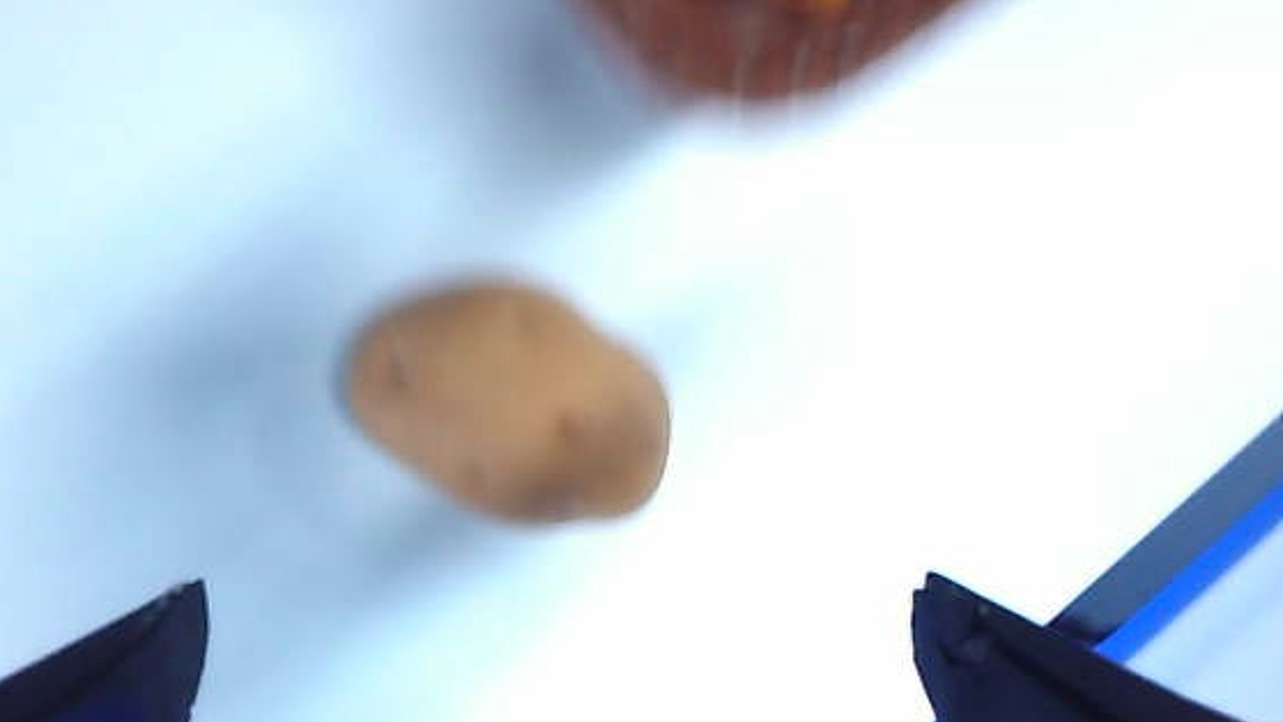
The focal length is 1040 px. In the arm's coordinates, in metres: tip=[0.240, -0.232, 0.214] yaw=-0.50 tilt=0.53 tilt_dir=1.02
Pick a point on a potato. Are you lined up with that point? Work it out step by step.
Potato: pixel (506, 403)
Where the gripper would land: (548, 593)
Gap right in the picture: about -0.011 m
Gap up in the picture: about 0.047 m
Picture right, in the arm's axes = (cos(yaw), sin(yaw)) = (cos(-0.50), sin(-0.50)) = (0.878, -0.479)
Picture up, in the arm's axes = (-sin(yaw), cos(yaw)) = (0.479, 0.878)
Move = gap right * picture right + gap up * picture up = -0.011 * (0.878, -0.479) + 0.047 * (0.479, 0.878) = (0.013, 0.047) m
Goal = tip + move = (0.240, -0.232) + (0.013, 0.047) = (0.253, -0.185) m
Distance to move = sqrt(0.013^2 + 0.047^2) = 0.049 m
Lined up (within 0.02 m)? 0.049 >= 0.02, so no
